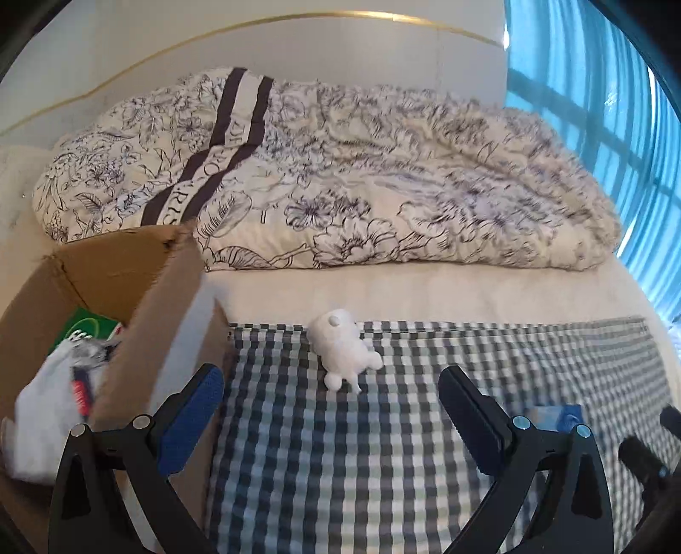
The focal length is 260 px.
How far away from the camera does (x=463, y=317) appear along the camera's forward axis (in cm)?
28.5

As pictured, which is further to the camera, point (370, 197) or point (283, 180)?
point (283, 180)

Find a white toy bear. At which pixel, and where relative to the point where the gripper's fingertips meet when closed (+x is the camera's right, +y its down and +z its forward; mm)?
(343,352), offset (12, 18, 96)

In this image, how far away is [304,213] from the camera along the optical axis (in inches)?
13.60

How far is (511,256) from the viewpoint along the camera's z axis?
0.324 m

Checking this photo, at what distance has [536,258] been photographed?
31.9cm

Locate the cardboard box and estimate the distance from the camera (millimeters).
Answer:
(141, 307), 111 millimeters

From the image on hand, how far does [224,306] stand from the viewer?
0.314 m

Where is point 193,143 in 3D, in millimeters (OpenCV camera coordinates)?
(-321, -348, 483)

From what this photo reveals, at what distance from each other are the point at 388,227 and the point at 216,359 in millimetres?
250

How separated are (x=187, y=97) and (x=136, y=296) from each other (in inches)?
22.73

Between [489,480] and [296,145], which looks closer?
[489,480]

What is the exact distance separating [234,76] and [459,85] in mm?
858

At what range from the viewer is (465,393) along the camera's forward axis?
8.4 cm

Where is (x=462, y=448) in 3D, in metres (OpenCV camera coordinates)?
(0.114, 0.135, 0.177)

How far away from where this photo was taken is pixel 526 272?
13.33 inches

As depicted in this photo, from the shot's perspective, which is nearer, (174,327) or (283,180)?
(174,327)

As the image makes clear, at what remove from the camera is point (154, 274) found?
191 mm

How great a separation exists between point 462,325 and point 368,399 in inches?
5.40
